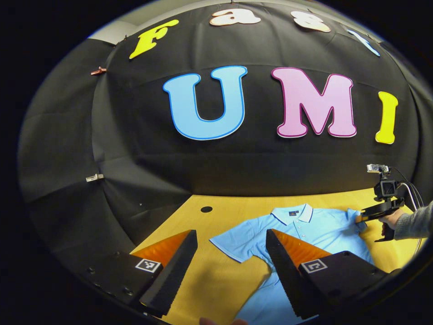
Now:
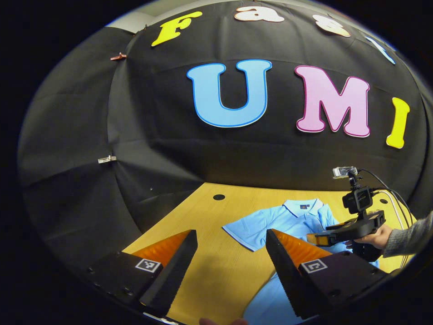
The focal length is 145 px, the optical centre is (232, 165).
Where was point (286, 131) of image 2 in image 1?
[267, 138]
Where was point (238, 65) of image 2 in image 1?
[213, 74]
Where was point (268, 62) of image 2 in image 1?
[244, 67]
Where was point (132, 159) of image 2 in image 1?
[118, 176]
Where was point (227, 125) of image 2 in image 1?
[206, 138]
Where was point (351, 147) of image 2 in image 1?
[338, 148]
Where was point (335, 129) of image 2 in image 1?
[318, 131]
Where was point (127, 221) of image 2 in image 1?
[121, 235]
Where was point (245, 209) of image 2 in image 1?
[232, 220]
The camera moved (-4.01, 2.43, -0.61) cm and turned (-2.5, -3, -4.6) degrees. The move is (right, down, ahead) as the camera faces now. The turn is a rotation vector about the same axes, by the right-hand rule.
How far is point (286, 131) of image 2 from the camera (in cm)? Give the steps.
In image 1: (267, 138)
Lens distortion: too large to triangulate
Estimated depth ≈ 51.3 cm
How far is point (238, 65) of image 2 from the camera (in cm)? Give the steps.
In image 1: (213, 74)
Lens distortion: too large to triangulate
Estimated depth ≈ 42.5 cm
